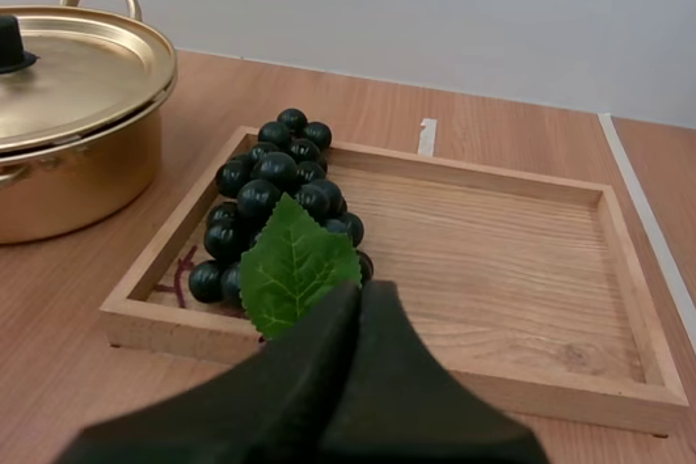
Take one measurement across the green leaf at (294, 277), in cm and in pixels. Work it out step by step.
Physical size ≈ 5.0 cm
Edge pixels: (258, 331), (327, 230)
Size in pixels = √((327 - 258)² + (331 - 230)²) = 122 px
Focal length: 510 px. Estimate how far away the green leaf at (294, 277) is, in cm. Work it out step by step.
Depth = focal length · physical size / size in pixels = 510 · 5.0 / 122 = 20.9 cm
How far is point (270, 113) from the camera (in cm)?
41.7
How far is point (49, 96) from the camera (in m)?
0.262
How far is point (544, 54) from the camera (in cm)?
46.2
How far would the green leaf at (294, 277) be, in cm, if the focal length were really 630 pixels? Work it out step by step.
Depth = focal length · physical size / size in pixels = 630 · 5.0 / 122 = 25.8 cm
